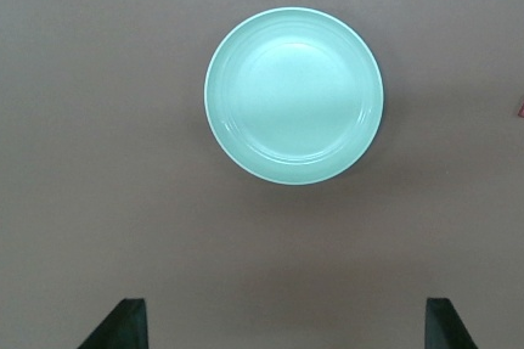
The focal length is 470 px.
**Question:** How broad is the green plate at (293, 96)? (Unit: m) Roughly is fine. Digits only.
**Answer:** 0.20

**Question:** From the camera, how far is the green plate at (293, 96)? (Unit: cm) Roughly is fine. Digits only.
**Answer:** 54

